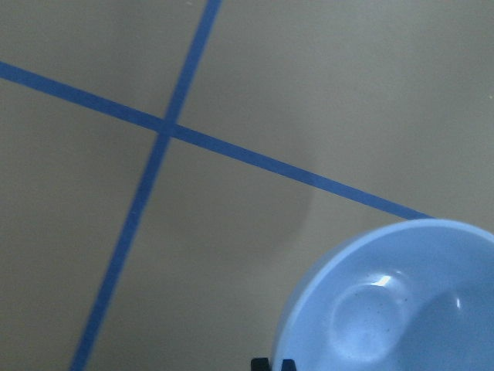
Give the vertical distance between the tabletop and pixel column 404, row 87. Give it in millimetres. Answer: It's 0 mm up.
